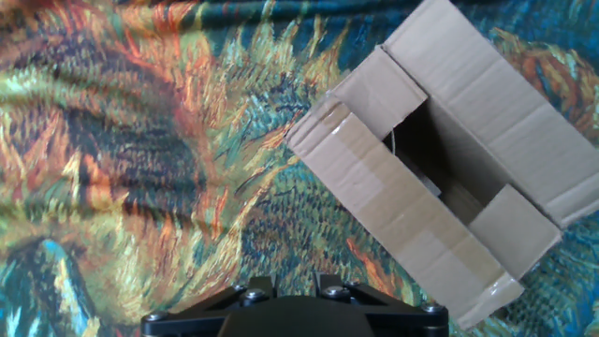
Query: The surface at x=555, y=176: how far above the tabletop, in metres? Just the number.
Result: 0.153
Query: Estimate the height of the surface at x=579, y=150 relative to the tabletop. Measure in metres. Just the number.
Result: 0.167
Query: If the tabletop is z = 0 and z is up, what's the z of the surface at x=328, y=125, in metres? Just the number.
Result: 0.150
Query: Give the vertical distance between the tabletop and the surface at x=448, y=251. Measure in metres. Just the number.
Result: 0.149
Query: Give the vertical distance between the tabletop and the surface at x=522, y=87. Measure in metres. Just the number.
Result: 0.173
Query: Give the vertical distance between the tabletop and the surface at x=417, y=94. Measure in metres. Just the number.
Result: 0.142
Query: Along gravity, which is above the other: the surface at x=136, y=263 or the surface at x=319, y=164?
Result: surface at x=319, y=164
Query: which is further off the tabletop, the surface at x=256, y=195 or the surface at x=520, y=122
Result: surface at x=520, y=122
